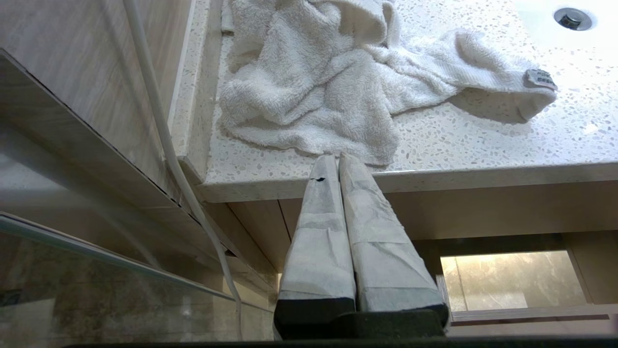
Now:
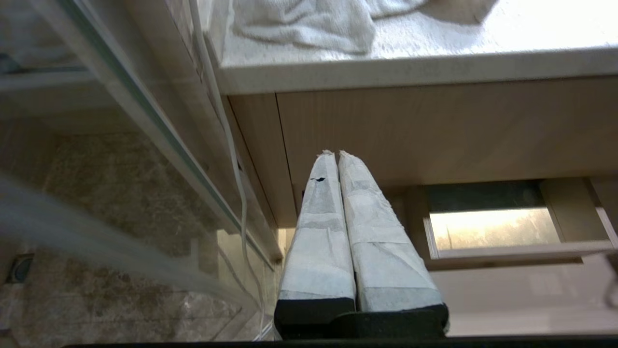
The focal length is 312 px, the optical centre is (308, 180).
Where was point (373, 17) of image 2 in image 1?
[395, 114]
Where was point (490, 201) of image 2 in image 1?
[506, 244]
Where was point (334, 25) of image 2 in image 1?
[347, 129]
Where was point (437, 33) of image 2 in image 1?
[473, 133]
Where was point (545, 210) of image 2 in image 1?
[564, 252]
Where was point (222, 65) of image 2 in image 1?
[206, 181]
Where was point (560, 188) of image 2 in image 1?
[584, 237]
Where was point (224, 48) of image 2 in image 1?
[210, 155]
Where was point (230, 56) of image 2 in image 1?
[217, 167]
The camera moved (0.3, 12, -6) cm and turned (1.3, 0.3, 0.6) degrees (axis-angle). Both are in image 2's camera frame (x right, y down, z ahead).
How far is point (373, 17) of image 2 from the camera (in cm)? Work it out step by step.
In image 1: (395, 114)
Lens distortion: small
Corrected for the turn = (395, 114) rotated by (-1.3, -0.3, -0.6) degrees = (392, 121)
Parallax in y = 121 − 17 = 104 px
Pixels from centre = 121 − 180 = -59 px
Depth = (focal length × move down − pixels from centre × move ahead) / parallax = (312 × 12 − (-59) × (-6)) / 104 = (3744 − 354) / 104 = 3390 / 104 = 32.6 cm
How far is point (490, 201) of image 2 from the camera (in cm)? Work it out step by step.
In image 1: (506, 244)
Lens distortion: small
Corrected for the turn = (506, 244) rotated by (-1.3, -0.3, -0.6) degrees = (505, 249)
Parallax in y = 249 − 201 = 48 px
Pixels from centre = 249 − 180 = 69 px
Depth = (focal length × move down − pixels from centre × move ahead) / parallax = (312 × 12 − 69 × (-6)) / 48 = (3744 − (-414)) / 48 = 4158 / 48 = 86.6 cm
